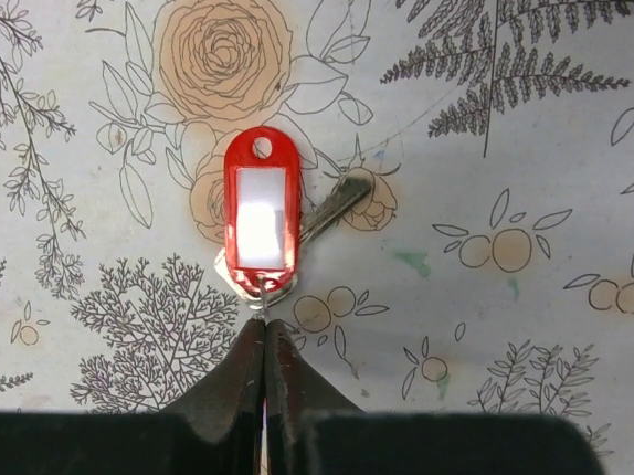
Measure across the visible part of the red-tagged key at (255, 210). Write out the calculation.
True size ~ 2.2 cm
Edge pixels: (224, 210), (299, 210)
Apparent size = 299 - 224 = 75 px
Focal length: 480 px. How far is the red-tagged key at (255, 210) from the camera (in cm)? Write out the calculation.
Distance from the camera = focal length * true size / apparent size = 480 * 2.2 / 75 = 14.1 cm
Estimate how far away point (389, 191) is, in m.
0.137
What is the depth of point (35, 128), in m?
0.149
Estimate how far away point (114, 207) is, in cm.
15.2
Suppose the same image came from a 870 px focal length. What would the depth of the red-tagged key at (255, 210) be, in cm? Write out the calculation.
Distance from the camera = focal length * true size / apparent size = 870 * 2.2 / 75 = 25.5 cm
